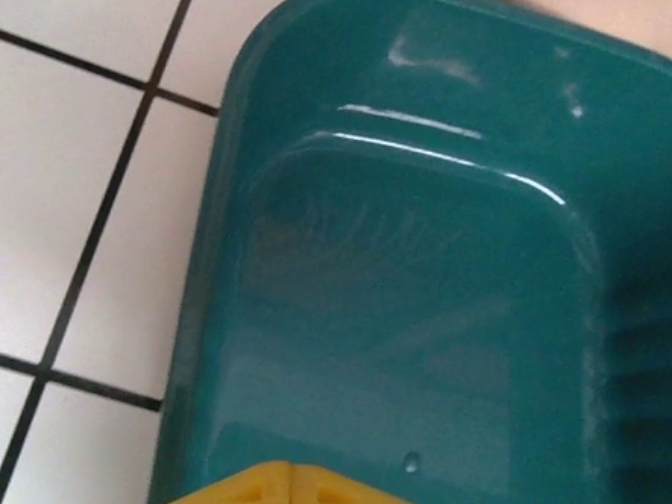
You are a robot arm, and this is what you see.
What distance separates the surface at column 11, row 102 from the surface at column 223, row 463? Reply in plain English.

distance from the surface at column 11, row 102 to the surface at column 223, row 463 is roughly 13 centimeters

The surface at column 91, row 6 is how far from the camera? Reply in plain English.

Measured from the camera, the surface at column 91, row 6 is 20 centimeters away.

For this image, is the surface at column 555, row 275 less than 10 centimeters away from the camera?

No.

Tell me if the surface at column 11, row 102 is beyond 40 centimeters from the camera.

No.

